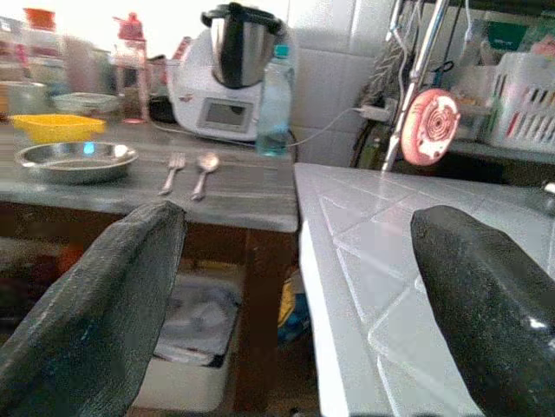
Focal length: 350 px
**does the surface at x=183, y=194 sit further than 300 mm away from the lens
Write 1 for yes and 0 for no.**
1

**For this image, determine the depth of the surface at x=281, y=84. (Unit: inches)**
Close to 28.9 in.

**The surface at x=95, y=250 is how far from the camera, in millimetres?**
Looks like 69 mm.

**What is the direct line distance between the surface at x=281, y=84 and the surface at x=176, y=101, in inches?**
approx 11.3 in

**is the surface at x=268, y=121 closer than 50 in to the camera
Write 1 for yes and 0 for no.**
1

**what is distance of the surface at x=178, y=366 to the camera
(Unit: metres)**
The camera is 0.893 m from the surface at x=178, y=366.

